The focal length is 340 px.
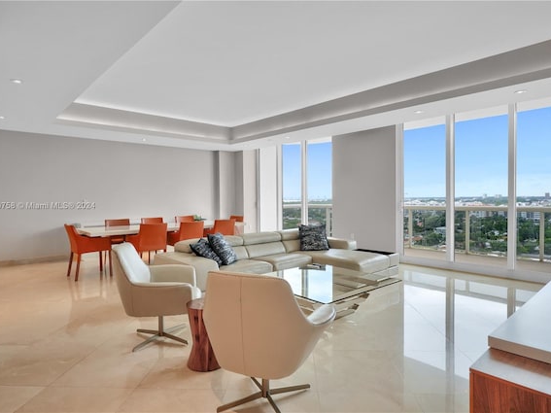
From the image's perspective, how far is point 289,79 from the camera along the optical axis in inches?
181

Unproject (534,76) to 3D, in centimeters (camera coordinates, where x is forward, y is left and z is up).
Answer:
(350, -271, 136)

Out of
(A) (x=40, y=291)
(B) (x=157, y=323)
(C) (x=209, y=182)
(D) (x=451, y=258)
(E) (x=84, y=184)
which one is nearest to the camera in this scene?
(B) (x=157, y=323)

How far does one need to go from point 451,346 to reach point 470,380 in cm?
209

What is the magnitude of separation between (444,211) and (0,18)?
601cm

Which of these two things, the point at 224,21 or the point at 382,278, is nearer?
the point at 224,21

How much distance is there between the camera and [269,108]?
20.4ft

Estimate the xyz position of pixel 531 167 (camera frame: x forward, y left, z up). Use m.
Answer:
(4.82, -3.68, 0.56)

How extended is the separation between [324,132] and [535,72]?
3.41 metres

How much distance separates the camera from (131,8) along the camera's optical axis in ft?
7.06

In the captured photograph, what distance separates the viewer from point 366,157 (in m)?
6.53

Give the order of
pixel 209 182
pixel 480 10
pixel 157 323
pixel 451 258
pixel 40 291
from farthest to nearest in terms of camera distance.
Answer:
pixel 209 182, pixel 451 258, pixel 40 291, pixel 157 323, pixel 480 10

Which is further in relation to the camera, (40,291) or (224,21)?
(40,291)

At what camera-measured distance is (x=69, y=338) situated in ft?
10.1

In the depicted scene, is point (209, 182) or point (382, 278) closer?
point (382, 278)

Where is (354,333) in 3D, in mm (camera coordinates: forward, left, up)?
(3084, -718, -1161)

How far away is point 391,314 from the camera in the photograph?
3.56 meters

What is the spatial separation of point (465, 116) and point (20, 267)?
806cm

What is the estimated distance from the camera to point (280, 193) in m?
8.86

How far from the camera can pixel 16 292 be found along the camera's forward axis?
15.1 ft

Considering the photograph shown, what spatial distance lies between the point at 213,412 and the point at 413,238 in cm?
514

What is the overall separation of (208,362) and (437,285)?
11.5 ft

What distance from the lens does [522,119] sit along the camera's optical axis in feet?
16.1
